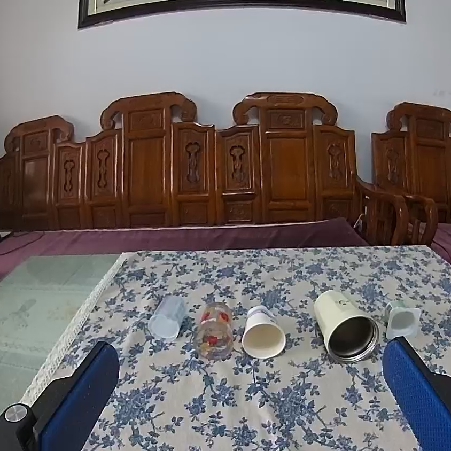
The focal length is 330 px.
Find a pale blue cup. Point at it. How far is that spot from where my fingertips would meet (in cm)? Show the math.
Where the fingertips would meet: at (250, 335), depth ≈ 13.1 cm
Pale blue cup: at (166, 318), depth ≈ 57.1 cm
Forward = object depth − fingertip depth = 57.1 − 13.1 = 44.0 cm
Right of the fingertips ≈ -15.2 cm
Down from the fingertips ≈ 9.0 cm
Straight-line distance = √(forward² + right² + down²) = √(44.0² + (-15.2)² + 9.0²) = 47.4 cm
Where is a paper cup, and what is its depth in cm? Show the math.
Position in the image: (263, 333)
Edge pixels: (259, 359), (270, 311)
Size in the image = √((270 − 259)² + (359 − 311)²) = 49 px
True size ≈ 8.5 cm
Distance = focal length × true size ÷ size in the image = 330 × 8.5 ÷ 49 = 57.2 cm
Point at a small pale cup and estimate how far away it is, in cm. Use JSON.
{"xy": [402, 320], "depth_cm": 56.5}
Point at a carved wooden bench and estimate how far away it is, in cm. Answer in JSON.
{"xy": [198, 185], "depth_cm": 160.4}
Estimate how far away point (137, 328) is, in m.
0.604
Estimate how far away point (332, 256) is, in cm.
94.3
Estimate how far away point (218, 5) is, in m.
1.348
